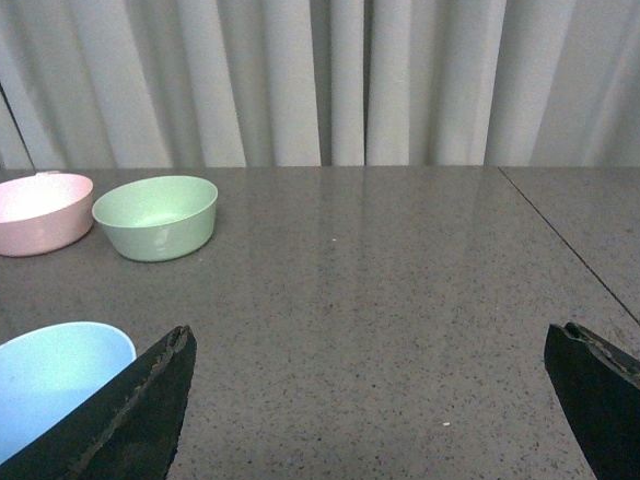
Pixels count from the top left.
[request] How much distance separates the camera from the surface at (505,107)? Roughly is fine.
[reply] about 0.60 m
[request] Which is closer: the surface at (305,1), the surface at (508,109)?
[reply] the surface at (305,1)
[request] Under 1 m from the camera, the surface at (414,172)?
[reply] yes
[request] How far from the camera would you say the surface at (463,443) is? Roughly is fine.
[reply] about 0.25 m
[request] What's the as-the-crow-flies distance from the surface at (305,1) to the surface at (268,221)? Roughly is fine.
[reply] about 0.27 m
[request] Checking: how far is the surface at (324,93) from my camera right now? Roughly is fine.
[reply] about 0.60 m
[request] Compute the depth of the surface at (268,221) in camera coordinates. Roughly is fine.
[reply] about 0.49 m
